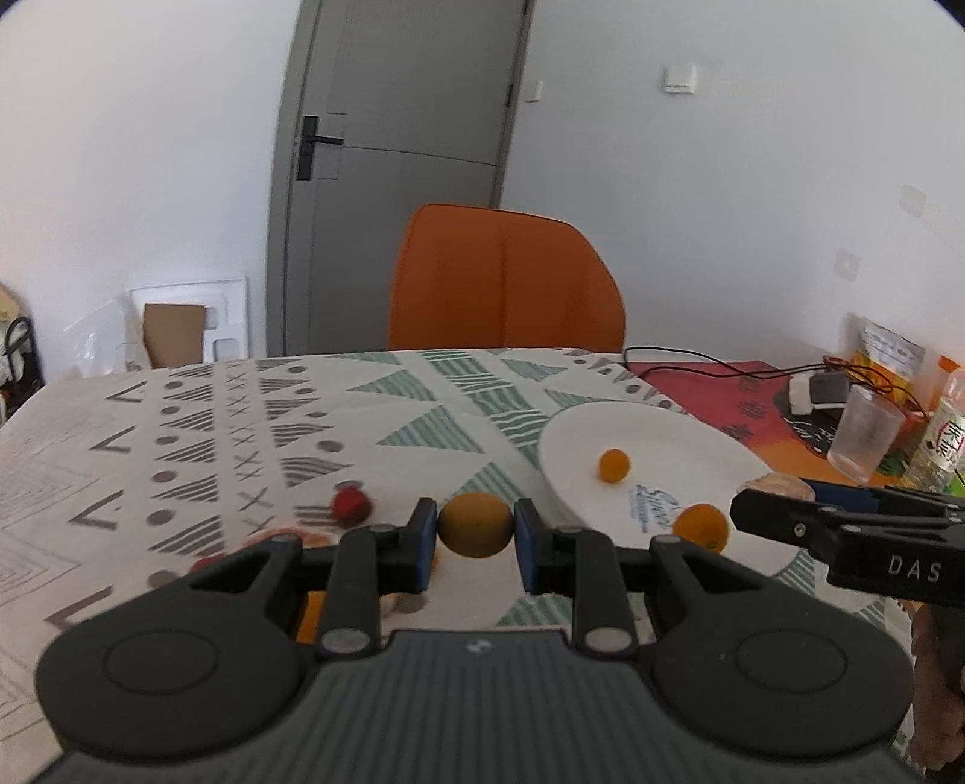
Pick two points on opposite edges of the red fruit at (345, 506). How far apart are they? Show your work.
Real size ≈ 2.4 cm
Edge pixels: (330, 506), (372, 506)
Apparent size = 372 - 330 = 42 px
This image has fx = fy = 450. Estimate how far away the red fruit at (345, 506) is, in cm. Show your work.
Distance from the camera = focal length · real size / apparent size = 450 · 2.4 / 42 = 25.7 cm
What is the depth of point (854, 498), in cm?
16.6
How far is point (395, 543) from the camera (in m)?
0.10
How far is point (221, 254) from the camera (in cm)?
129.5
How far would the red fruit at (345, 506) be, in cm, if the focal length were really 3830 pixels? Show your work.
Distance from the camera = focal length · real size / apparent size = 3830 · 2.4 / 42 = 218.9 cm
